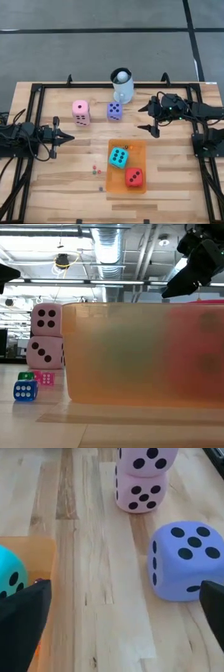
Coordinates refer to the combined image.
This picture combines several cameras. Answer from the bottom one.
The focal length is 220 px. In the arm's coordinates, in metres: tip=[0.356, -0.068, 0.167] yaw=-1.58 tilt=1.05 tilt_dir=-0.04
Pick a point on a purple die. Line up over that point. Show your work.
Purple die: at (188, 560)
Spot straight below the gripper: (108, 670)
Error right in the picture ≈ 0.086 m
Error up in the picture ≈ 0.094 m
Picture right, in the arm's axes = (cos(yaw), sin(yaw)) = (cos(-1.58), sin(-1.58)) = (-0.009, -1.000)
Picture up, in the arm's axes = (-sin(yaw), cos(yaw)) = (1.000, -0.009)
Move = error right × picture right + error up × picture up = 0.086 × (-0.009, -1.000) + 0.094 × (1.000, -0.009) = (0.093, -0.087) m
Target = tip + move = (0.356, -0.068) + (0.093, -0.087) = (0.449, -0.155) m
Length of the move = √(0.093² + (-0.087)²) = 0.127 m
Already lined up (within 0.02 m)? 0.127 ≥ 0.02, so no
